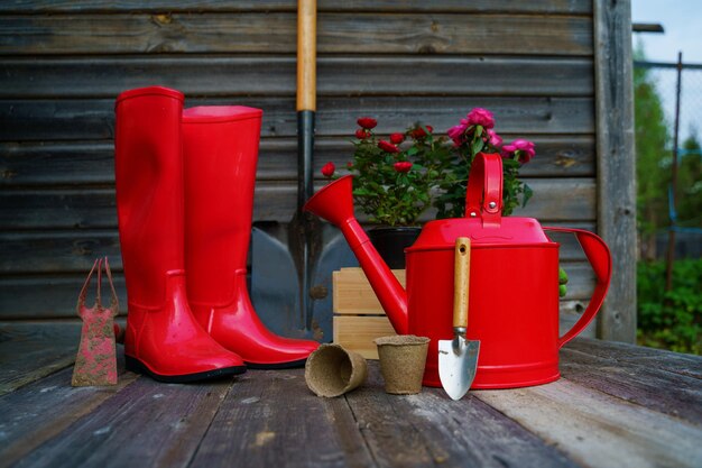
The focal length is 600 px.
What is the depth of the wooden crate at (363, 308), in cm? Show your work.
Edges: (360, 268), (360, 355)
Real size ≈ 23.6 cm
Apparent size = 355 - 268 = 87 px
Distance = focal length · real size / apparent size = 600 · 23.6 / 87 = 162.8 cm
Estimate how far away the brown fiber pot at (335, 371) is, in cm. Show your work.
Edges: (304, 371), (367, 371)
Real size ≈ 11.9 cm
Apparent size = 367 - 304 = 63 px
Distance = focal length · real size / apparent size = 600 · 11.9 / 63 = 113.3 cm
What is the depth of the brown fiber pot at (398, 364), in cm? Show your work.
Edges: (401, 335), (401, 394)
Real size ≈ 10.8 cm
Apparent size = 394 - 335 = 59 px
Distance = focal length · real size / apparent size = 600 · 10.8 / 59 = 109.8 cm
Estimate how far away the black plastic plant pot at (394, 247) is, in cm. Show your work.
Edges: (367, 231), (420, 231)
Real size ≈ 14.8 cm
Apparent size = 420 - 367 = 53 px
Distance = focal length · real size / apparent size = 600 · 14.8 / 53 = 167.5 cm
